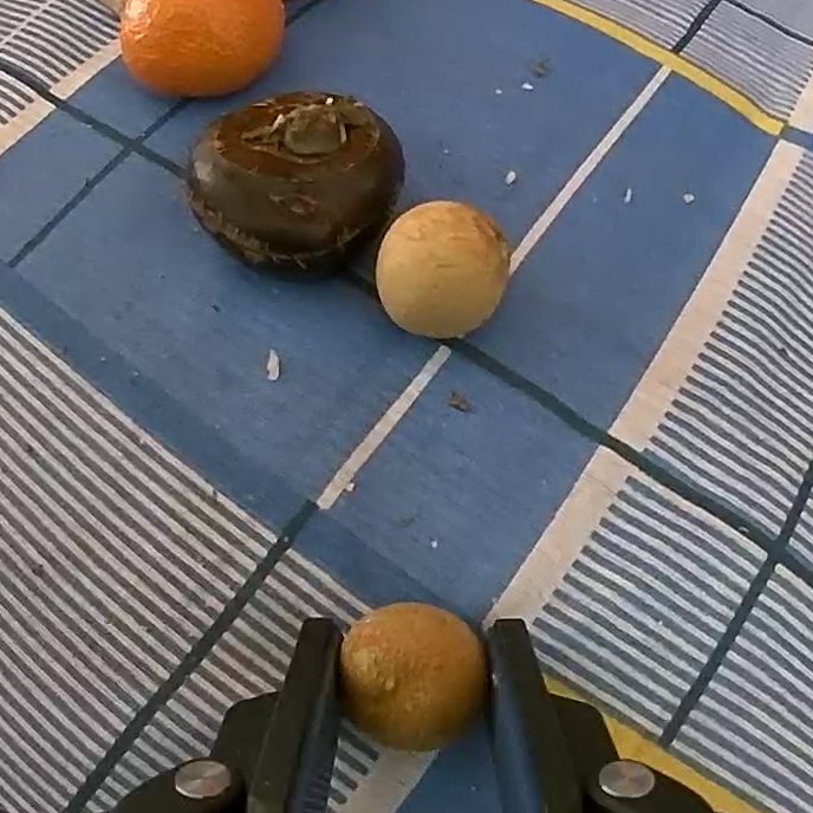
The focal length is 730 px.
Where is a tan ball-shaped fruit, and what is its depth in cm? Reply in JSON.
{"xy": [441, 271], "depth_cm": 12.8}
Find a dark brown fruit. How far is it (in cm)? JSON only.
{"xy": [294, 179], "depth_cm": 13.3}
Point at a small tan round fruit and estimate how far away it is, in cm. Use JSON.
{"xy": [411, 676], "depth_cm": 10.8}
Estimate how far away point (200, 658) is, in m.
0.122
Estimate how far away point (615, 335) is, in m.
0.146
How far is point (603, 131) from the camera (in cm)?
16.4
